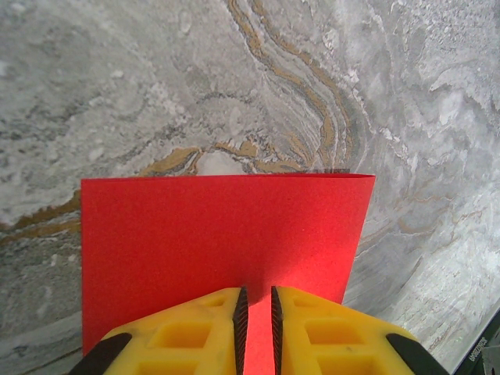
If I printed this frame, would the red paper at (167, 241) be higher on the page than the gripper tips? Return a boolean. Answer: True
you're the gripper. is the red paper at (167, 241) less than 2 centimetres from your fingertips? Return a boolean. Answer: False
